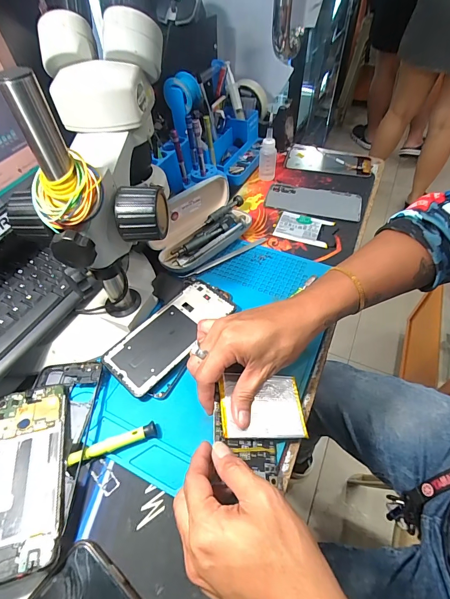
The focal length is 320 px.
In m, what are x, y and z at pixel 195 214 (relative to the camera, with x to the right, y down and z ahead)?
(-0.045, -0.132, 0.498)

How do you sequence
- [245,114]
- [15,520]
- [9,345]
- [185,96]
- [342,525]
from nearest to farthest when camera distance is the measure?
1. [15,520]
2. [9,345]
3. [185,96]
4. [245,114]
5. [342,525]

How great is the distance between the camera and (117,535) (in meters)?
0.28

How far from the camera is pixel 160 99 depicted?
50.5 cm

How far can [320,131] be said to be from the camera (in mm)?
1871

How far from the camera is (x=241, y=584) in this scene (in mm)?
192

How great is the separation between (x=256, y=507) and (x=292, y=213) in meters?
0.43

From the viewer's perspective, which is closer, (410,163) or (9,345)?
(9,345)

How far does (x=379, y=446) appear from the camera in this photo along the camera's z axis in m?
0.48

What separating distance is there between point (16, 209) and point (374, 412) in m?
0.53

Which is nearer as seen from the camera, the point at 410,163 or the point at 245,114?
the point at 245,114

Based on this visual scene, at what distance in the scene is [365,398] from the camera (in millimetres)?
499

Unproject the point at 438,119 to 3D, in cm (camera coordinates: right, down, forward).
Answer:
(89.2, -75.3, 134.3)

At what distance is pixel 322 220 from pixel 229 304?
0.23 m

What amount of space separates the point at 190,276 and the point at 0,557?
1.082 feet

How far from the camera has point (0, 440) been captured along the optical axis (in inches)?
12.02

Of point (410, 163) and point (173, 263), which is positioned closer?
point (173, 263)

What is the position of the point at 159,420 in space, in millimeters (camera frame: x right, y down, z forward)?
(-67, 125, 333)

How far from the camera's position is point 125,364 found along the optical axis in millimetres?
361

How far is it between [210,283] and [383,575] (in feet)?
1.38

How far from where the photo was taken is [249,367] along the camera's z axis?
297mm

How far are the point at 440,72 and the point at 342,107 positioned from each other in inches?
44.63

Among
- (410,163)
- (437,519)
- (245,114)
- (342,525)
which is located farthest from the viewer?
(410,163)
